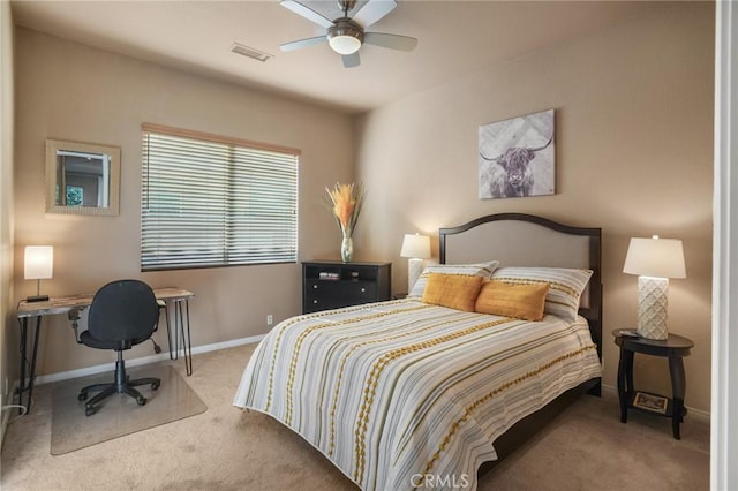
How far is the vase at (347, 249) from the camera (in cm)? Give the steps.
Opposite edges: (347, 236), (347, 262)
Real size ~ 32.6 cm
Apparent size = 262 - 236 = 26 px
Focal length ~ 380 px
Distance from the camera = focal length * real size / apparent size = 380 * 32.6 / 26 = 476.5 cm
